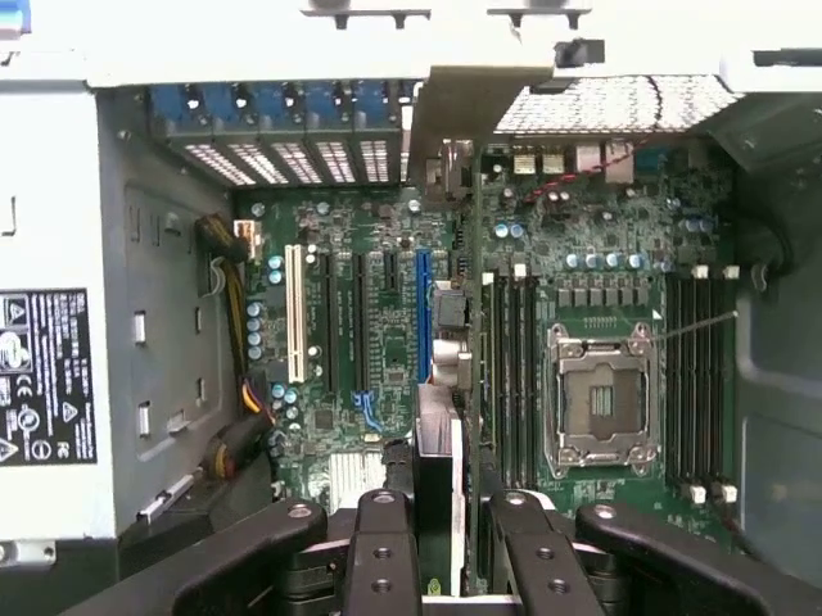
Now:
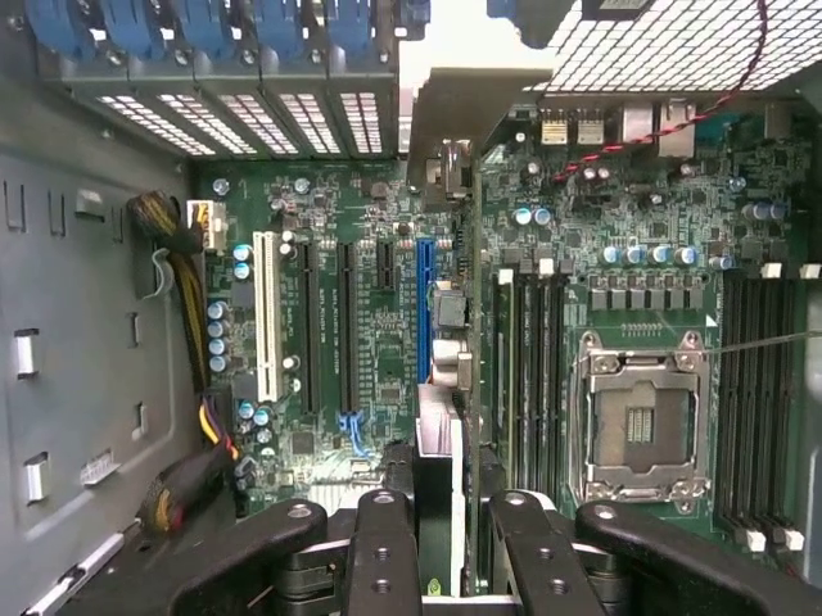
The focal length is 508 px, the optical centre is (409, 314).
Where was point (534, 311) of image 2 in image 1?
[512, 307]
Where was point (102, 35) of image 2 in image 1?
[195, 104]
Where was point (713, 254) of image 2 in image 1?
[656, 260]
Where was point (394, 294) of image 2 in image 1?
[398, 295]
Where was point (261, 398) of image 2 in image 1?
[291, 379]
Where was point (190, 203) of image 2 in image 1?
[236, 222]
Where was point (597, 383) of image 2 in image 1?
[565, 365]
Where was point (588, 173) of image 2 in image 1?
[552, 196]
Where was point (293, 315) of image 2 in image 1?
[316, 312]
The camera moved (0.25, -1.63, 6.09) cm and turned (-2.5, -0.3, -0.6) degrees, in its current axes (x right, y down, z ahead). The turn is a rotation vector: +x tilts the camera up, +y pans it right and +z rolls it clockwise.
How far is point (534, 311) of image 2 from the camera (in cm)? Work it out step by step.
Same point in image 1: (512, 307)
Lens distortion: small
Without the rotation = (512, 307) rotated by (2.5, 0.3, 0.6) degrees = (515, 286)
Disparity in y = 286 − 311 = -25 px
Pixels from centre = 286 − 314 = -28 px
Depth = (focal length × move down − pixels from centre × move ahead) / disparity = (508 × (-1.63) − (-28) × 6.09) / (-25) = (-828.04 − (-170.52)) / (-25) = -657.52 / (-25) = 26.3 cm
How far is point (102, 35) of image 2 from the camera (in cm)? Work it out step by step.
Same point in image 1: (195, 104)
Lens distortion: small
Without the rotation = (195, 104) rotated by (2.5, 0.3, 0.6) degrees = (196, 76)
Disparity in x = 196 − 102 = 94 px
Pixels from centre = 196 − 409 = -213 px
Depth = (focal length × move right − pixels from centre × move ahead) / disparity = (508 × 0.25 − (-213) × 6.09) / 94 = (127 − (-1297.17)) / 94 = 1424.17 / 94 = 15.2 cm
